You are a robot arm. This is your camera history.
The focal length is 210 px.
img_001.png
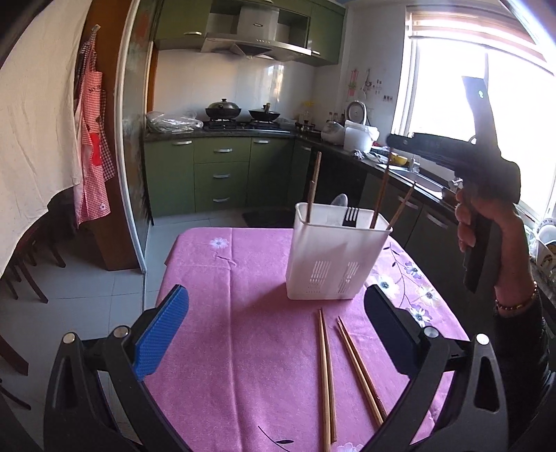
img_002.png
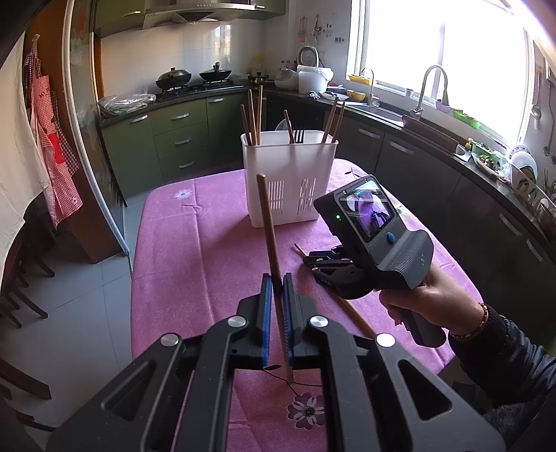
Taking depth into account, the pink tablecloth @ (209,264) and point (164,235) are 120 mm apart.
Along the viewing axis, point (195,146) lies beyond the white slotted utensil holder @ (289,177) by 1320 mm.
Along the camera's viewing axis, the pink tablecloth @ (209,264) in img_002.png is 321 mm out.
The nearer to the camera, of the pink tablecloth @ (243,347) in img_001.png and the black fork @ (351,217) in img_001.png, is the pink tablecloth.
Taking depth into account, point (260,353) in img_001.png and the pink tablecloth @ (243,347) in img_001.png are 26 mm apart.
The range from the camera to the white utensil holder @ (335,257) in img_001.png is 302 mm.
